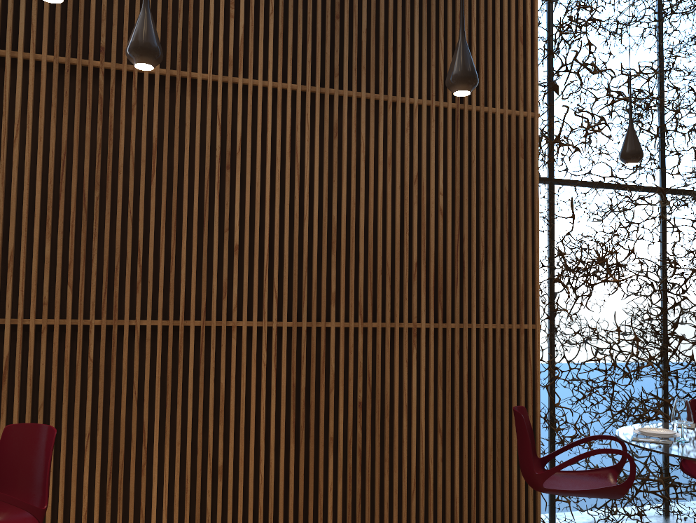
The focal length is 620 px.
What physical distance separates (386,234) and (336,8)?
6.32 ft

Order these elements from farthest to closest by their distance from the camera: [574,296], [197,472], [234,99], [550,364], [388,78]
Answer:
[574,296], [550,364], [388,78], [234,99], [197,472]

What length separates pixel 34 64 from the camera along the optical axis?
4.54m

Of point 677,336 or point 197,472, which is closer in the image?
point 197,472

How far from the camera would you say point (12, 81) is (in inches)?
178

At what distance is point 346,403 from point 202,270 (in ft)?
5.16

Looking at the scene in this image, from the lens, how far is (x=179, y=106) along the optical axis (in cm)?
479

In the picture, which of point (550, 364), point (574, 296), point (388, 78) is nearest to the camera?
point (388, 78)

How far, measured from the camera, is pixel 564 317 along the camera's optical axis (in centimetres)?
615

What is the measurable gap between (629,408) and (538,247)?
1877 millimetres

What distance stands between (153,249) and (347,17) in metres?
2.50

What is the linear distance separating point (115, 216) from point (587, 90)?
470 cm

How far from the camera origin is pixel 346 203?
5.16 m

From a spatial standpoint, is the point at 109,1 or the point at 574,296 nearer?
the point at 109,1

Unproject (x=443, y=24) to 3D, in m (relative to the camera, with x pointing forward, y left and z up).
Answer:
(5.49, -0.84, 2.07)

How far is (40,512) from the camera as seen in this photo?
3608mm

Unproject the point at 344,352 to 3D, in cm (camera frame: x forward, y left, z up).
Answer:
(505, 3, -74)

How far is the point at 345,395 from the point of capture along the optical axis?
5.03 metres

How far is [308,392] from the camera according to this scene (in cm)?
494

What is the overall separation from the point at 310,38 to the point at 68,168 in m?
2.16

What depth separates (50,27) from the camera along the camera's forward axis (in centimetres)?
462

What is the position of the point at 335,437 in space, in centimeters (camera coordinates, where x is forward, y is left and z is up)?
(498, 10, -142)

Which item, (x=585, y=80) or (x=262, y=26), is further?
(x=585, y=80)
